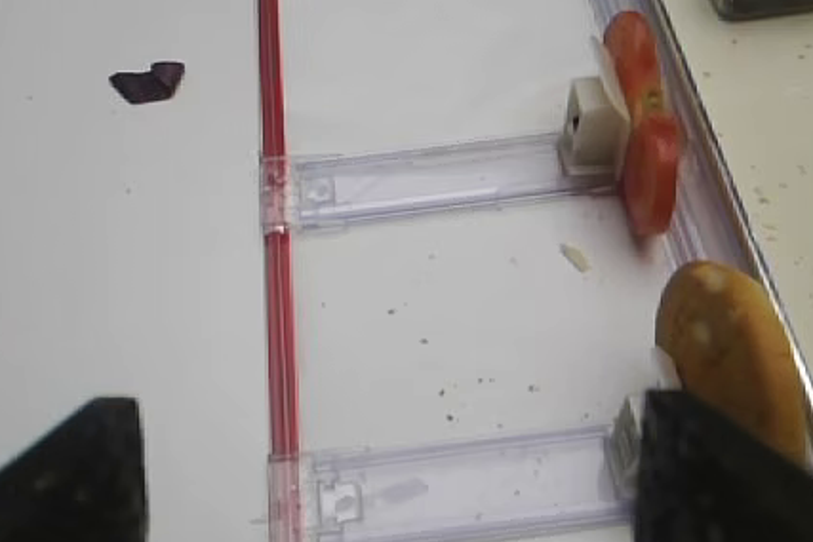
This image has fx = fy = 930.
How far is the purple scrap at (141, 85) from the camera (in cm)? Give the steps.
Real size ≈ 3.3 cm
Endpoints: (116, 92), (182, 76)
Size in the image = √((182 - 116)² + (92 - 76)²) = 68 px
Depth = focal length · real size / size in the image = 930 · 3.3 / 68 = 45.1 cm
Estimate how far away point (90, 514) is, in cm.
10.1
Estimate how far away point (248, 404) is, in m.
0.357
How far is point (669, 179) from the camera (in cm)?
34.2
